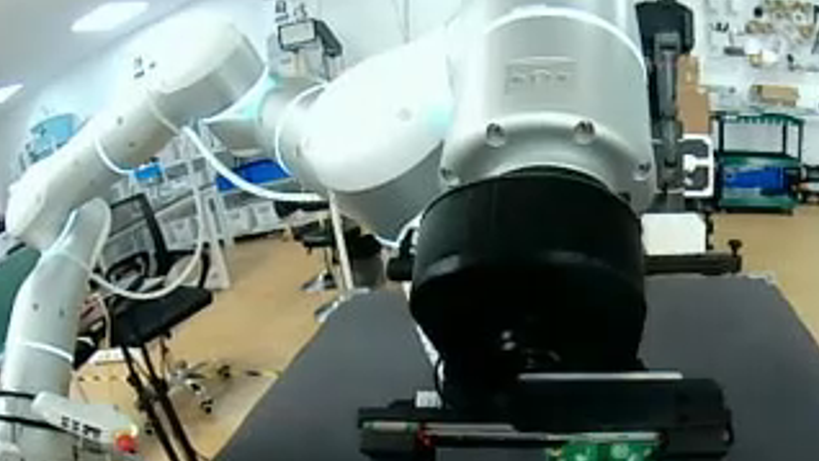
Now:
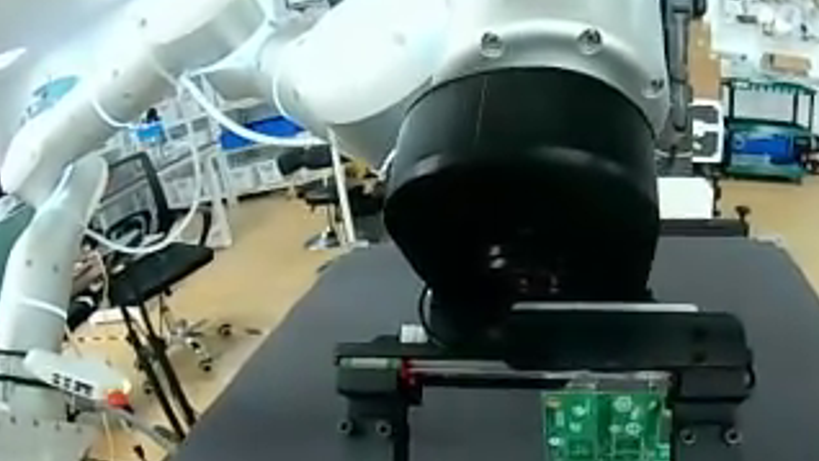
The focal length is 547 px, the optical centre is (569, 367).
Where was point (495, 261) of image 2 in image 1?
[506, 344]
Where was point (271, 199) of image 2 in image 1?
[268, 241]
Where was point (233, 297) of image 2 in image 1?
[231, 338]
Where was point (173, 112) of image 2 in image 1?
[171, 153]
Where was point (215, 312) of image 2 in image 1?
[214, 354]
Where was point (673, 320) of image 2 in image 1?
[660, 387]
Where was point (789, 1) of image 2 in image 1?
[775, 31]
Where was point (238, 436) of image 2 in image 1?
out of view
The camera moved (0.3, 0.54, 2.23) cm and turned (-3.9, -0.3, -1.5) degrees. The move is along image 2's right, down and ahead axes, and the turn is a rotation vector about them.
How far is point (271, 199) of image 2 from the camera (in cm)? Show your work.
In image 1: (268, 241)
Lens distortion: too large to triangulate
Estimated depth ≈ 412.1 cm
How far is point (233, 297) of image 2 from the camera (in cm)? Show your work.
In image 1: (231, 338)
Lens distortion: too large to triangulate
Estimated depth ≈ 252.6 cm
